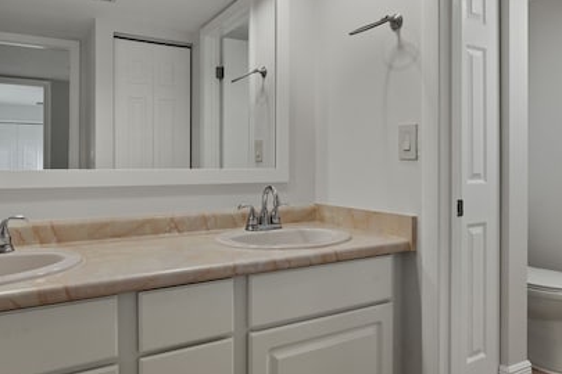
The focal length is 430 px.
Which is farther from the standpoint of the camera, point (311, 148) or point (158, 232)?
point (311, 148)

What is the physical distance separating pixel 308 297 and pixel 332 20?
1267 mm

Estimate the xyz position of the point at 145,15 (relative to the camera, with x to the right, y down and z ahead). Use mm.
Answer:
(-549, -692, 1696)

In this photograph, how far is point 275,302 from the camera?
1.32m

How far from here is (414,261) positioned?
5.29 feet

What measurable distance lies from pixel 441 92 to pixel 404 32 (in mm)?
291

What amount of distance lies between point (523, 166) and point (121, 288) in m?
1.91

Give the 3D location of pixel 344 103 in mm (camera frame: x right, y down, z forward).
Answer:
(281, -374, 1911)

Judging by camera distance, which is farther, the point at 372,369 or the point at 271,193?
the point at 271,193

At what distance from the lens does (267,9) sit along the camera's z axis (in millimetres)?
1943

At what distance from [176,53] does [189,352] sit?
1169 mm

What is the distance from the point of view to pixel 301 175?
206 centimetres

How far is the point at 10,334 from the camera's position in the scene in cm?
94

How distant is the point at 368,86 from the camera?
1.78 meters

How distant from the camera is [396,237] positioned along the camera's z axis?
1.64 m

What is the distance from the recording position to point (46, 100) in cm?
151

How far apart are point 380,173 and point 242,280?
2.51 ft

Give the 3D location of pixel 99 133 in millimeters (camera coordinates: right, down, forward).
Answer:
(-685, -203, 1597)

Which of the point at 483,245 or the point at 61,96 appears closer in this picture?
the point at 61,96

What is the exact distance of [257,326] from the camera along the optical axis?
1.29 metres

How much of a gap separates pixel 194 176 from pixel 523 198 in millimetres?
1564
